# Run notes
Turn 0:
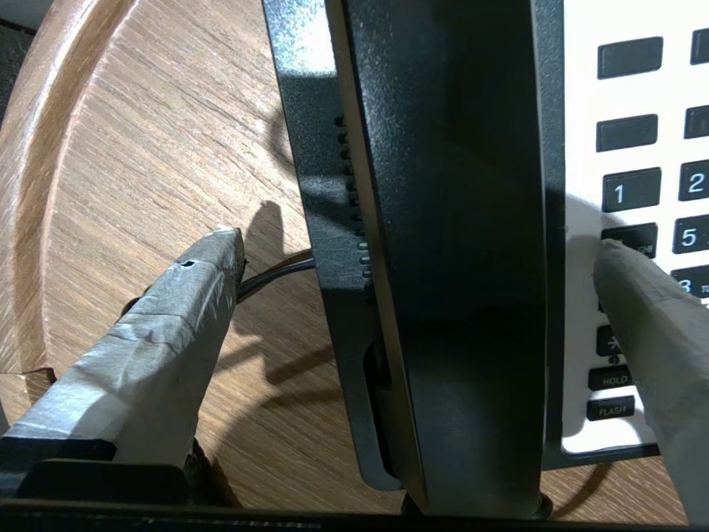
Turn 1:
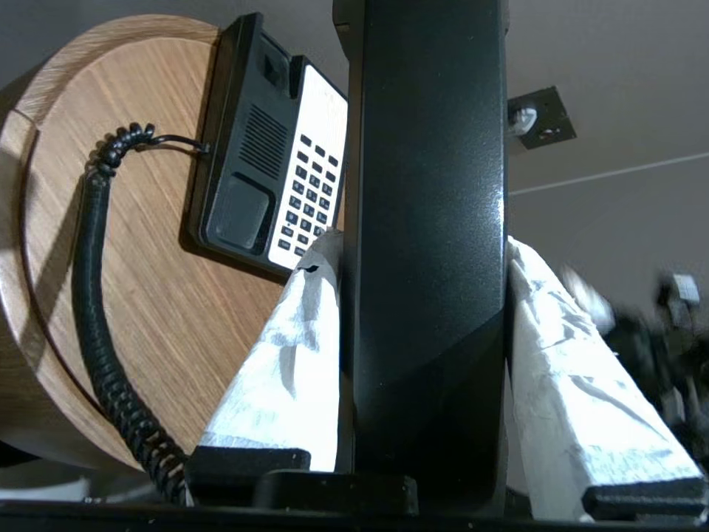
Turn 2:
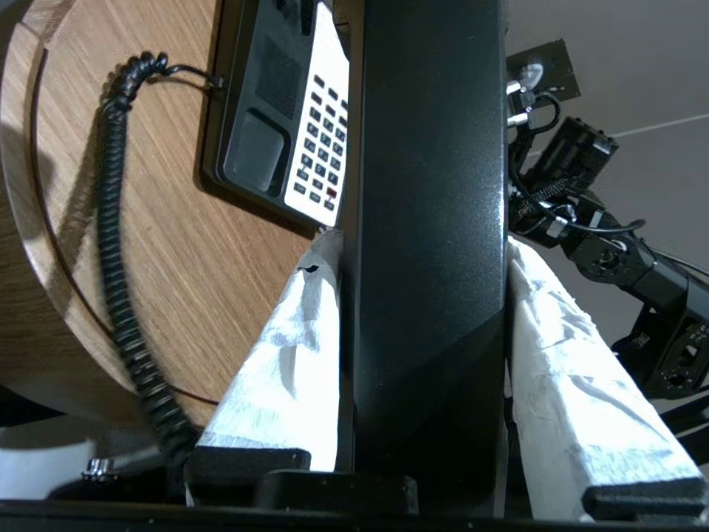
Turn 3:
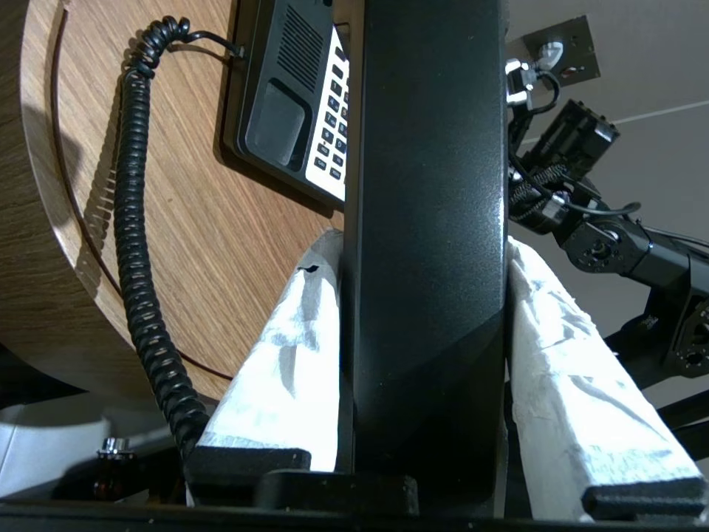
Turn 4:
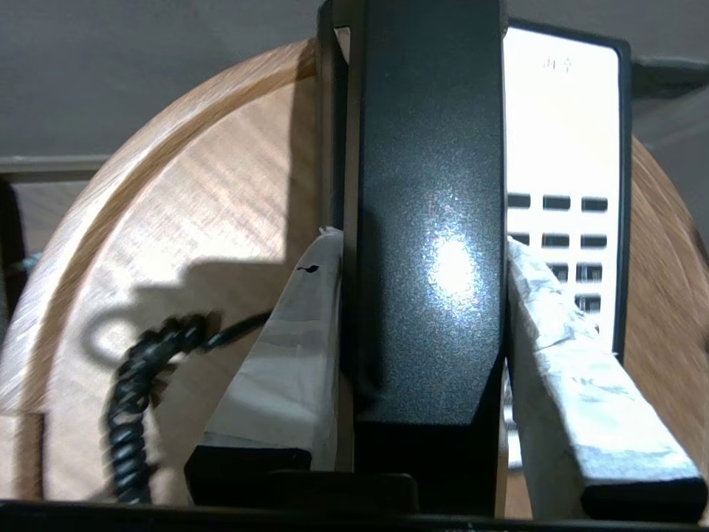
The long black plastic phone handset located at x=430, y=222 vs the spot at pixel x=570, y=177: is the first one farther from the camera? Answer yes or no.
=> No.
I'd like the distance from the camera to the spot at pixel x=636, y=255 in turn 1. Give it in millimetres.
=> 867 mm.
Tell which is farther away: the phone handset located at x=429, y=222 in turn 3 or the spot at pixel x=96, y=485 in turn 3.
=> The spot at pixel x=96, y=485 in turn 3.
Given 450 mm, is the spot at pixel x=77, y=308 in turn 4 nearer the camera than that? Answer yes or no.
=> Yes.
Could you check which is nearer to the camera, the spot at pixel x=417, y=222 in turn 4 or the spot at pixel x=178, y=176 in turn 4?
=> The spot at pixel x=417, y=222 in turn 4.
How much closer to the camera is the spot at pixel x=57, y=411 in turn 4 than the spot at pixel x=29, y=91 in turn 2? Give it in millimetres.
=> 71 mm.
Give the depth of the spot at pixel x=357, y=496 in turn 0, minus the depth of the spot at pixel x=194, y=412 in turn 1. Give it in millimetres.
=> -166 mm.
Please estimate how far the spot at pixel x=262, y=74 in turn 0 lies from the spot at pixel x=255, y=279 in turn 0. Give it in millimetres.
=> 71 mm.
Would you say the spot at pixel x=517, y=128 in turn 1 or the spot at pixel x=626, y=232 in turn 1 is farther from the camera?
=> The spot at pixel x=626, y=232 in turn 1.
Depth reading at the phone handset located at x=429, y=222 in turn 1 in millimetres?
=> 116 mm.
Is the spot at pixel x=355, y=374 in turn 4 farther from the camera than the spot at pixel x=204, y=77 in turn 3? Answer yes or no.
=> No.
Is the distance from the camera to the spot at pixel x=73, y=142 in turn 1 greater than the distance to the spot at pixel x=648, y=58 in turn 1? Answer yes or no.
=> No.
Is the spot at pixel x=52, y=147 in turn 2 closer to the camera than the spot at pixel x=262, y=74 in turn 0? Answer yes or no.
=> No.
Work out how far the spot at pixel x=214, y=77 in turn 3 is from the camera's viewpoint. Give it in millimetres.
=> 362 mm.
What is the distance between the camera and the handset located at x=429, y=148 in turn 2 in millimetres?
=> 118 mm.
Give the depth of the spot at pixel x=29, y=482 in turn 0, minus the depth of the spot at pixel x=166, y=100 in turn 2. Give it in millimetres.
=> -287 mm.
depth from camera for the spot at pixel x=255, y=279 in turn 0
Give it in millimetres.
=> 177 mm.
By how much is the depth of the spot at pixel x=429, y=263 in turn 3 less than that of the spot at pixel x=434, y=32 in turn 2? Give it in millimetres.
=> 29 mm.
